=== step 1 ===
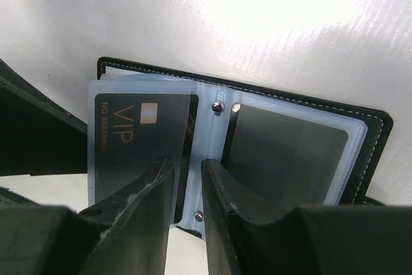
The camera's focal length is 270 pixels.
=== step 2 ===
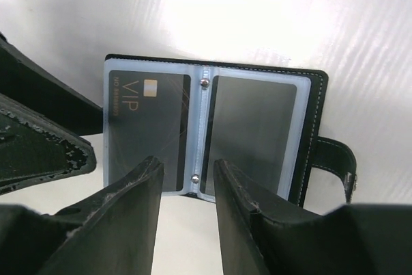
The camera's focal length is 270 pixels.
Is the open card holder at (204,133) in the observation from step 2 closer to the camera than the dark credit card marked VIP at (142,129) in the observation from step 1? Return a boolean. false
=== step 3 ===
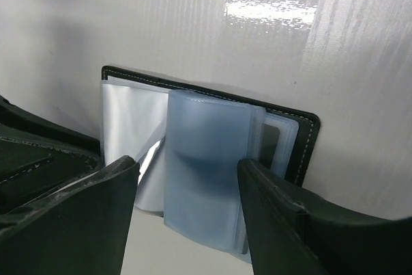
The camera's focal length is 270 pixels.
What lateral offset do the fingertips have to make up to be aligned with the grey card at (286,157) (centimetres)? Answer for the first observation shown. 4.9 centimeters to the right
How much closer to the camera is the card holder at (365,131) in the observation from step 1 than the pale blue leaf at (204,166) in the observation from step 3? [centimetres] 4.3 centimeters
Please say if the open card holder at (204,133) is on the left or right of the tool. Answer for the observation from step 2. right
